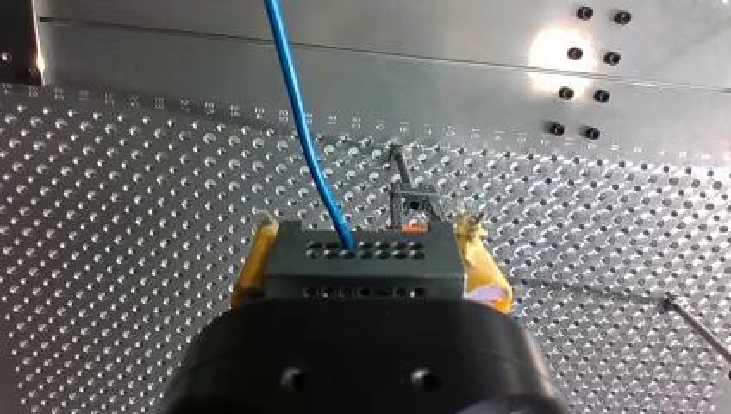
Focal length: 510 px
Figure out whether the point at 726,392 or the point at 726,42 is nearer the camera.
the point at 726,42
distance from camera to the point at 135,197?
45.0 centimetres
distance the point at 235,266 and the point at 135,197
10.5 centimetres
